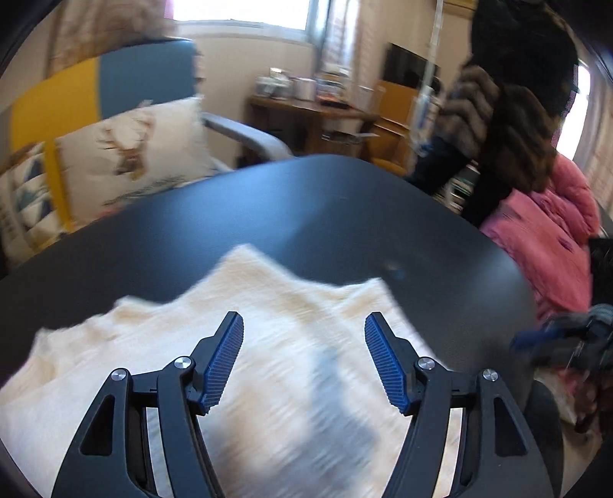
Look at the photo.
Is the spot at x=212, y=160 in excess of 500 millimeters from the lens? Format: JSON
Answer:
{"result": true}
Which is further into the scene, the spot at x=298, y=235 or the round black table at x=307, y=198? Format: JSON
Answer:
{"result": "round black table at x=307, y=198"}
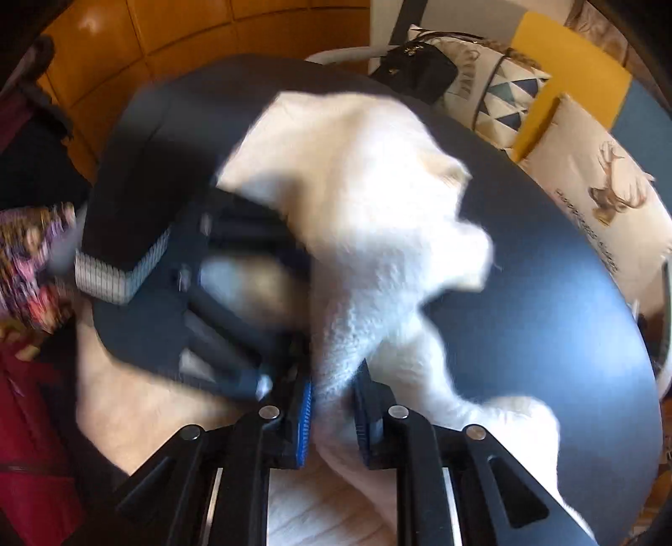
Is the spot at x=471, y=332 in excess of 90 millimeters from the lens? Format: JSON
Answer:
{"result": true}
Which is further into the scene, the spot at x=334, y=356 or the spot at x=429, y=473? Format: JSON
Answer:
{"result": "spot at x=334, y=356"}
